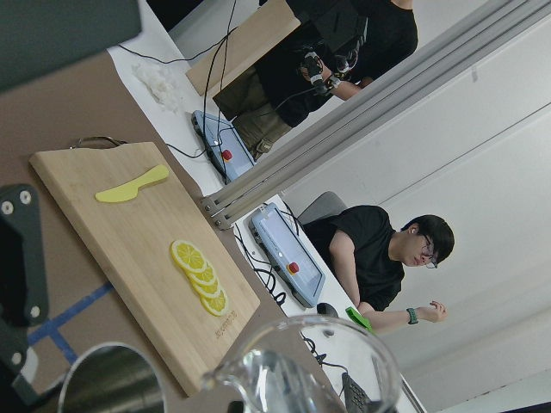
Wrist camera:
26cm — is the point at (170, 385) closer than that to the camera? no
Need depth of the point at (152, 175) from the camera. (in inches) Approximately 23.6in.
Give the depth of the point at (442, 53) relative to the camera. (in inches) I'd say 22.5in.
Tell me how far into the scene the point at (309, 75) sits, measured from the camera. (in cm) Depth: 127.5cm.
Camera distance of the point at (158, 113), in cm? I'd estimate 101.5cm.
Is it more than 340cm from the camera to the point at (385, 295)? no
